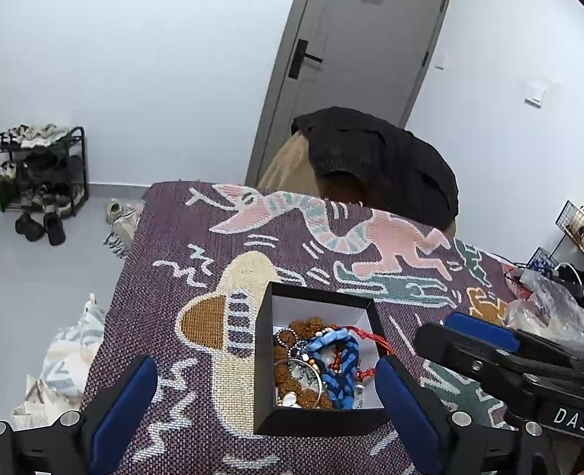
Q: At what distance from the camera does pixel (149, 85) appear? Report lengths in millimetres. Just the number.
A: 1275
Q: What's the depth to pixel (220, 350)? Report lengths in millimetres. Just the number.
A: 238
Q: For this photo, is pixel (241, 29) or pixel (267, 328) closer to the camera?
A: pixel (267, 328)
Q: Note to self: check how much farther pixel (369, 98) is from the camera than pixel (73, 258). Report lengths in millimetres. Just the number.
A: 439
